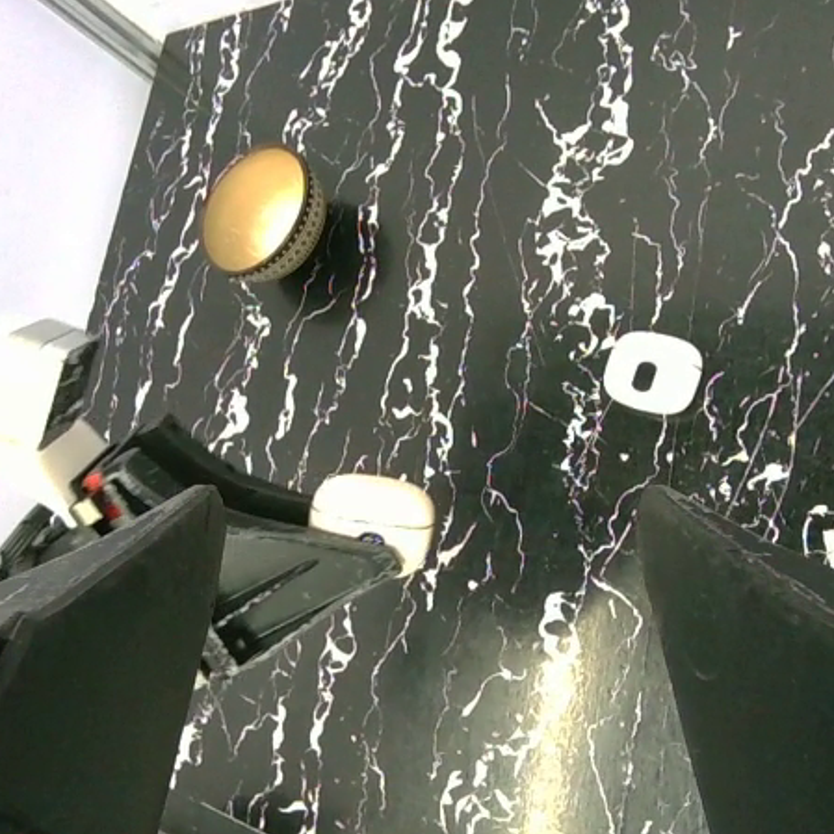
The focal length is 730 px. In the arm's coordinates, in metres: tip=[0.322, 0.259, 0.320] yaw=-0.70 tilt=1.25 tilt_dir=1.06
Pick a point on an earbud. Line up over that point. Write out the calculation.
Earbud: pixel (364, 508)
Going straight down, the gripper lands at: (713, 593)
Offset right in the picture ≈ -0.105 m
Offset up in the picture ≈ 0.030 m
Picture right, in the arm's axes = (cos(yaw), sin(yaw)) = (cos(-0.70), sin(-0.70)) = (0.765, -0.644)
Picture up, in the arm's axes = (-sin(yaw), cos(yaw)) = (0.644, 0.765)
Move = offset right × picture right + offset up × picture up = -0.105 × (0.765, -0.644) + 0.030 × (0.644, 0.765) = (-0.061, 0.091) m
New position = tip + move = (0.322, 0.259) + (-0.061, 0.091) = (0.261, 0.350) m
Distance to move = √((-0.061)² + 0.091²) = 0.110 m
Lined up before moving (within 0.02 m)? 0.110 ≥ 0.02, so no
